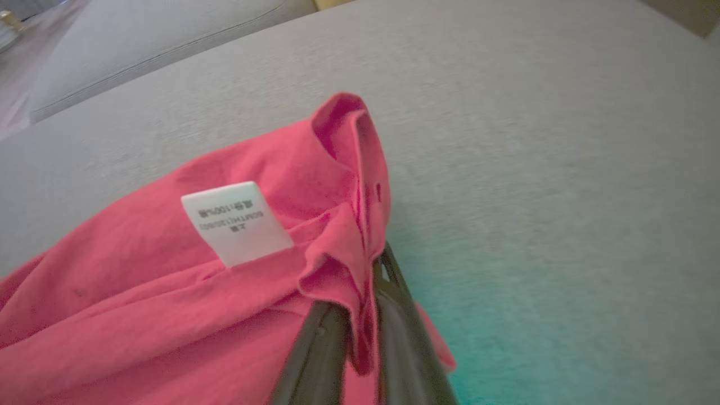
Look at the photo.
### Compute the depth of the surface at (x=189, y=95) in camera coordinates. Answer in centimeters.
The depth of the surface at (x=189, y=95) is 24 centimeters.

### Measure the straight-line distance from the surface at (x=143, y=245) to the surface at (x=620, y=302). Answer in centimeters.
A string stretched from the surface at (x=143, y=245) to the surface at (x=620, y=302) would measure 22 centimeters.

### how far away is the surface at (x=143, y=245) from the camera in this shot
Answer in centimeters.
From the viewpoint of this photo, the surface at (x=143, y=245) is 13 centimeters away.

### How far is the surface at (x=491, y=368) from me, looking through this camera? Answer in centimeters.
Measured from the camera, the surface at (x=491, y=368) is 11 centimeters away.

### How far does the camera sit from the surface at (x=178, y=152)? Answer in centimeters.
The distance from the camera to the surface at (x=178, y=152) is 20 centimeters.

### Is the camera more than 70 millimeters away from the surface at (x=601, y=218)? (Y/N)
Y

